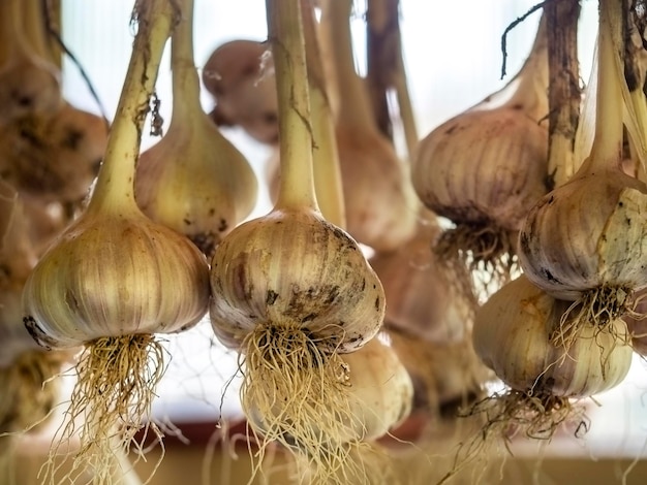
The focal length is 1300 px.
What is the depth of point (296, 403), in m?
0.438
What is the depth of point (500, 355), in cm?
44.8
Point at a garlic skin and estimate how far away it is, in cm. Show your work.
Pixel: (114, 283)
Endpoints: (23, 299), (207, 266)
Span in the image = √((207 − 23)² + (299 − 266)²) = 187 px
Actual span ≈ 6.0 cm
Depth = focal length × actual span ÷ span in the image = 1300 × 6.0 ÷ 187 = 41.7 cm
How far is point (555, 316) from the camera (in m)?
0.439
